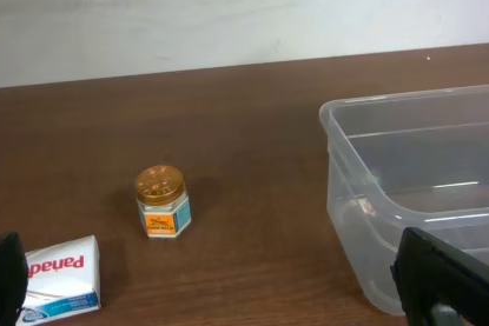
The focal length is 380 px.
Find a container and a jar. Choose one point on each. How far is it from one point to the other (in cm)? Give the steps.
Container: pixel (453, 159), depth ≈ 32.3 cm
Jar: pixel (159, 183), depth ≈ 29.9 cm
Gap across the image ≈ 24.6 cm
Depth gap = 32.3 − 29.9 = 2.4 cm
Straight-line distance = √(gap across the image² + depth gap²) = √(24.6² + 2.4²) = 24.7 cm
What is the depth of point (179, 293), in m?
0.272
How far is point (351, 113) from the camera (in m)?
0.292
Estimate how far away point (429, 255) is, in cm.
8.1
